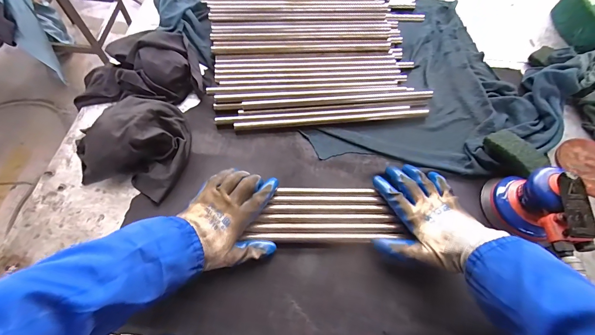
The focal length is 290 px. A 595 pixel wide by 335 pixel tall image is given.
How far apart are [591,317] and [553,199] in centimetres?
17.4

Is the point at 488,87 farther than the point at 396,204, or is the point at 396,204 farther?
the point at 488,87

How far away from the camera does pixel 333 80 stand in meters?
0.547

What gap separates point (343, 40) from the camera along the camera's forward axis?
0.577 m

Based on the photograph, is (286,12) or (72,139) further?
(286,12)

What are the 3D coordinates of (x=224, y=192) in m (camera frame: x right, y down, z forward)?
(-0.099, 0.033, 0.394)

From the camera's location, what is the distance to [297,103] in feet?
1.703

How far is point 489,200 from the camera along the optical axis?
45.5 centimetres

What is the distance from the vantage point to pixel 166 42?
538 millimetres

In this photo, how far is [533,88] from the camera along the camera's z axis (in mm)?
546

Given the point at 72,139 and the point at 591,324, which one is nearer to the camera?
the point at 591,324

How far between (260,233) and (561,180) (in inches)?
15.68

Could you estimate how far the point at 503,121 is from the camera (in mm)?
528

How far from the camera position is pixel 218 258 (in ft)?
1.187

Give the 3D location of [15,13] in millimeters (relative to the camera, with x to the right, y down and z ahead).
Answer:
(-1142, -625, 1173)

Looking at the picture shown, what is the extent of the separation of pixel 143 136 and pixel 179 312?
0.254 m

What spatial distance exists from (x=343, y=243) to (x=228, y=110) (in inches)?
11.81

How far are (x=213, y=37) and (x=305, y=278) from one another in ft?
1.503

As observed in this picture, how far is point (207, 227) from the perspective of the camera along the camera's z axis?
1.192 feet

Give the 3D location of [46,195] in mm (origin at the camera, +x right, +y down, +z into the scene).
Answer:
(-369, 41, 426)

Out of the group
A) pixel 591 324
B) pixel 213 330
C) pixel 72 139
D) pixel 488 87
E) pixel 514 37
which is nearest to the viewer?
pixel 591 324

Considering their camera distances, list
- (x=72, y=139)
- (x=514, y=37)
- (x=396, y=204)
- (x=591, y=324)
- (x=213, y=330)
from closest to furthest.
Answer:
1. (x=591, y=324)
2. (x=213, y=330)
3. (x=396, y=204)
4. (x=72, y=139)
5. (x=514, y=37)

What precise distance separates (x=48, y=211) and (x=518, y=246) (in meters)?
0.600
